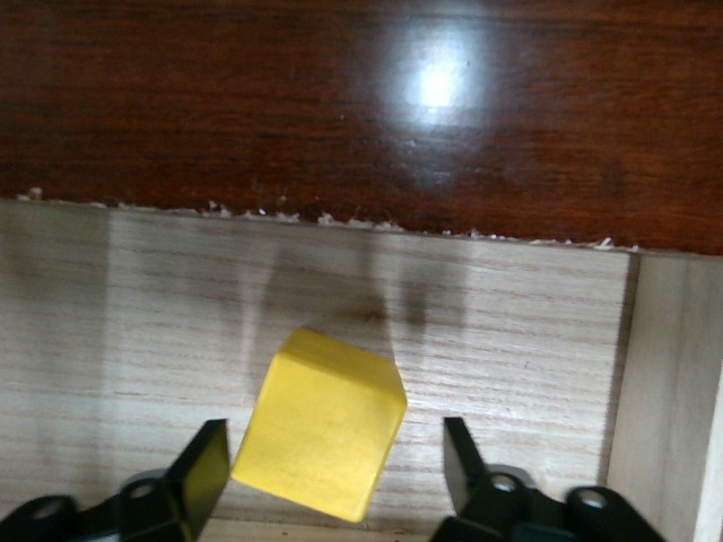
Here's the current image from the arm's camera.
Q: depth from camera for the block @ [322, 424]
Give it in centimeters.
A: ~15.2 centimeters
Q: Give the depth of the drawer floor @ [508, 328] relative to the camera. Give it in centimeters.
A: ~20.0 centimeters
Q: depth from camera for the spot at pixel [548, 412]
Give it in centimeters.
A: ~20.3 centimeters
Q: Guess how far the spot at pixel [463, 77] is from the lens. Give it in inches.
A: ~4.2 inches
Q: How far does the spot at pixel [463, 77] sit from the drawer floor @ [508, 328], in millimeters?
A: ~126 millimeters
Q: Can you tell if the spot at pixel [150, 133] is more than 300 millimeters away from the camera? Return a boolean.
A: False
